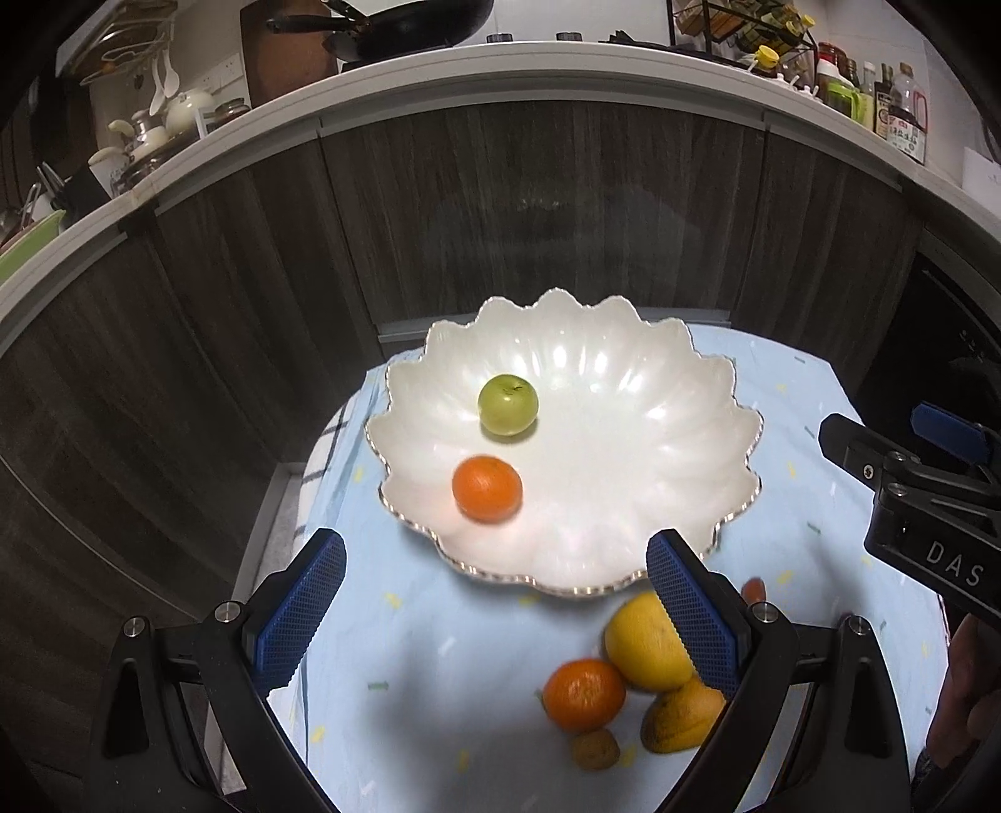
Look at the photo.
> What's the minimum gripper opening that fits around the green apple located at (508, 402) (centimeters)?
About 4.7 centimeters, judging by the image.
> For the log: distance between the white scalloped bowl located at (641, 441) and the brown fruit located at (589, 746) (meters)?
Looks like 0.235 meters.
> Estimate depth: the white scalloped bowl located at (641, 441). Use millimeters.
Roughly 306 millimeters.
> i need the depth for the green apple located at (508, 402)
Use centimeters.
29.3 centimeters or so.
